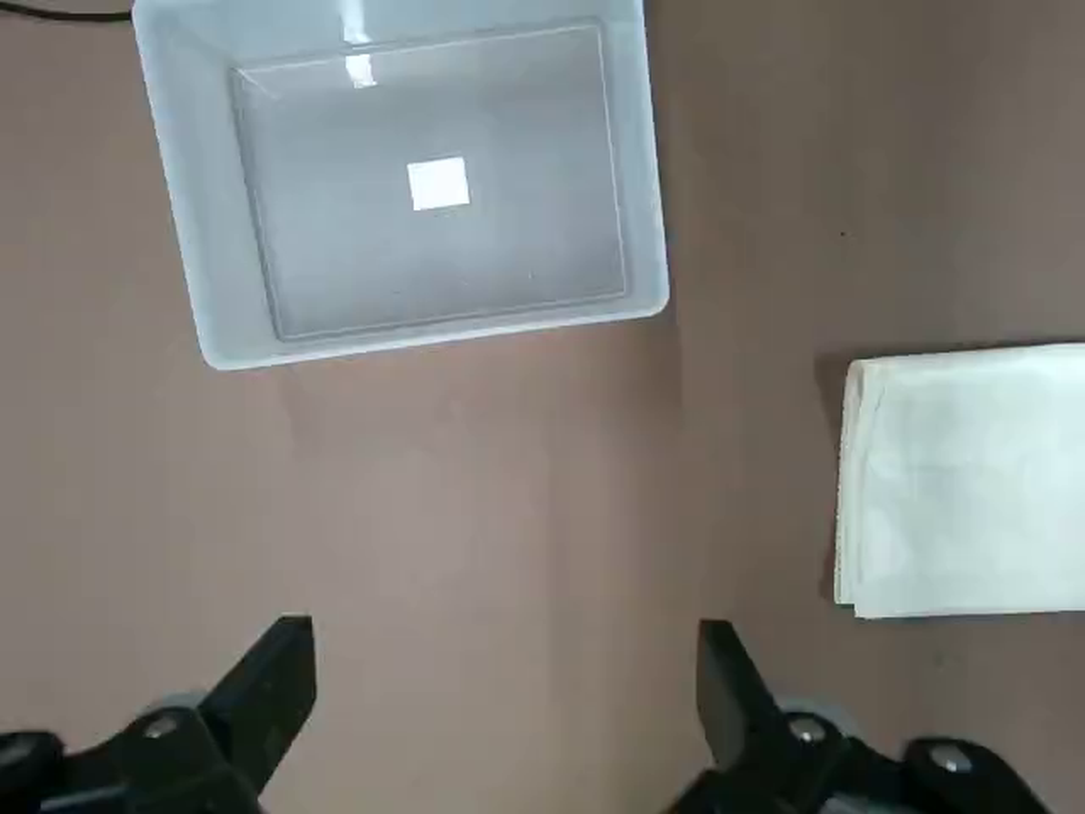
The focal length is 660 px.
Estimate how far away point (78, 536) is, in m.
0.568
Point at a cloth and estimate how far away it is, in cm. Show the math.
Location: (962, 445)
Endpoints: (960, 353), (960, 613)
Size in pixels = 613 - 353 = 260 px
Real size ≈ 22.8 cm
Distance = focal length × real size / size in pixels = 660 × 22.8 / 260 = 57.9 cm
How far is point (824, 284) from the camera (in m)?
0.539
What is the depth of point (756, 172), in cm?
52.4
